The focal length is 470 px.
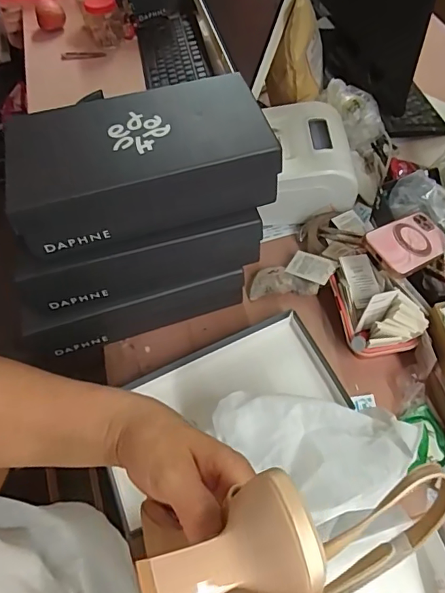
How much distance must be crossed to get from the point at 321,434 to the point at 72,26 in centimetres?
109.2

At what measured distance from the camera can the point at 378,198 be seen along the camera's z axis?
0.70 metres

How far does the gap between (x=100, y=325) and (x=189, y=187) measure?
0.800 ft

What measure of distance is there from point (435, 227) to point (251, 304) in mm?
295

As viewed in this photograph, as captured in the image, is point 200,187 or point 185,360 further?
point 185,360

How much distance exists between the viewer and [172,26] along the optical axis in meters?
1.08

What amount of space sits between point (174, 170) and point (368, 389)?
39.0 centimetres

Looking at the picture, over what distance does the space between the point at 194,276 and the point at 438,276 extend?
1.086 ft

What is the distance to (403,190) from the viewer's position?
27.03 inches

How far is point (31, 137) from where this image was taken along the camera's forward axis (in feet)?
1.73

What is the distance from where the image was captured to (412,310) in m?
0.60

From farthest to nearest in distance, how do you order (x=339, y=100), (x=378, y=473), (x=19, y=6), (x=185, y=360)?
(x=19, y=6)
(x=339, y=100)
(x=185, y=360)
(x=378, y=473)

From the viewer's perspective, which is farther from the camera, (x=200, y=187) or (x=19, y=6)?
(x=19, y=6)

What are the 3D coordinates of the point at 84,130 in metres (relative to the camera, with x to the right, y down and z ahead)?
(-0.159, -0.194, 0.537)

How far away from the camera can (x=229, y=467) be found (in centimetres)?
30.4

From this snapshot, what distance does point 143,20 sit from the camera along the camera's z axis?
3.516 ft

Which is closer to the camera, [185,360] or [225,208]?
[225,208]

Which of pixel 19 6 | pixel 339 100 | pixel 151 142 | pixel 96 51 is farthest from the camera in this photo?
pixel 19 6

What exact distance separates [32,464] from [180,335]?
13.80 inches

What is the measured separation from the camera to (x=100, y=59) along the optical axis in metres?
1.05

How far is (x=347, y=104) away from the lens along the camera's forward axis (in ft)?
2.62

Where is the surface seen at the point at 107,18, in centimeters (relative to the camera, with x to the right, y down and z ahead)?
(-26.8, -64.9, 104.4)

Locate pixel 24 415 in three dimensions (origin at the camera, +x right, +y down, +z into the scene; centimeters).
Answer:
(-13.9, 8.2, 35.6)
